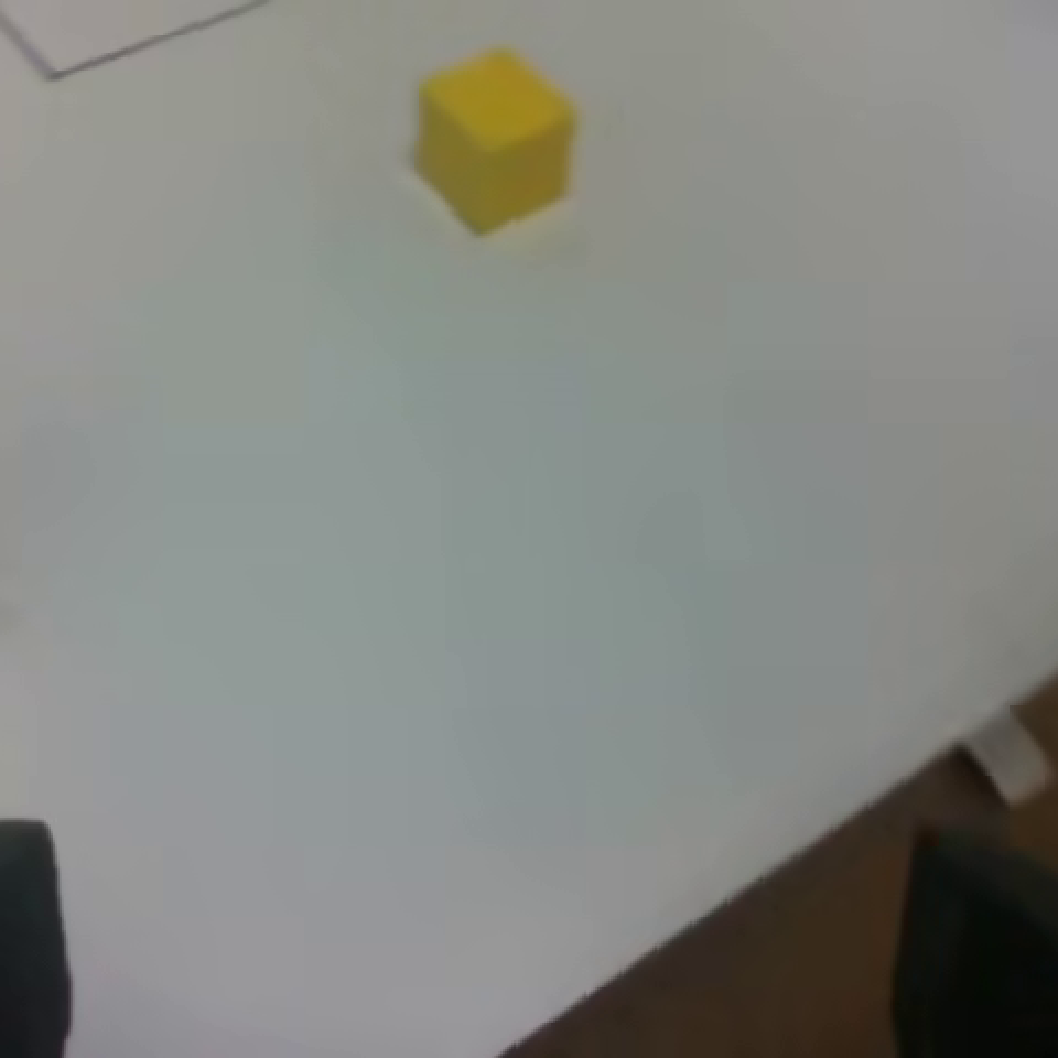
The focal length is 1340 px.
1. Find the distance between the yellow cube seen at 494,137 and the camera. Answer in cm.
44.6
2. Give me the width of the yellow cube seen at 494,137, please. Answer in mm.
56
